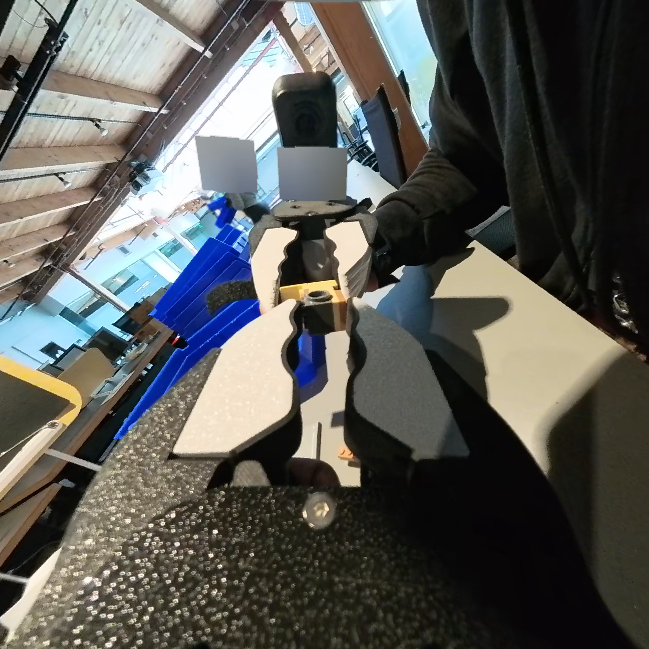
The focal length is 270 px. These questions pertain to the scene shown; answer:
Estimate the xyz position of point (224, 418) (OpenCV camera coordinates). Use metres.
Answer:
(-0.026, 0.024, 0.069)

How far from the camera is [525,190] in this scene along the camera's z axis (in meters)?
0.208

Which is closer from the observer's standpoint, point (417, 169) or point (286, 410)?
point (286, 410)

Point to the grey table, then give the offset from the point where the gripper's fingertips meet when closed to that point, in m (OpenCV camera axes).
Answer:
(491, 351), offset (0.139, 0.033, 0.082)

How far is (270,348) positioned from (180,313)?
0.722m

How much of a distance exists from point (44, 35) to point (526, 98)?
15.033 ft

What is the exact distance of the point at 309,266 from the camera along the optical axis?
0.225 m

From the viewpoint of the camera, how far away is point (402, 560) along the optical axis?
0.043 metres

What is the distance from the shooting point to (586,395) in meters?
0.165

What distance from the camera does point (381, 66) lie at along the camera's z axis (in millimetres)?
1268

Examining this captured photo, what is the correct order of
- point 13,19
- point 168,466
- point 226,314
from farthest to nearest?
point 13,19, point 226,314, point 168,466

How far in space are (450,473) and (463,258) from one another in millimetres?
336

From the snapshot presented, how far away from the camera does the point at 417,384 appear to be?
8.0cm

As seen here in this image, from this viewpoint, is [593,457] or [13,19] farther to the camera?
[13,19]

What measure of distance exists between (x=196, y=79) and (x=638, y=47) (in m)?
6.329

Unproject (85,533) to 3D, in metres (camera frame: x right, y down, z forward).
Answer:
(-0.043, 0.038, 0.049)

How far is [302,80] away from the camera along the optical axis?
18.3cm

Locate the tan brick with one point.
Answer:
(291, 290)

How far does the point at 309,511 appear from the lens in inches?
1.97
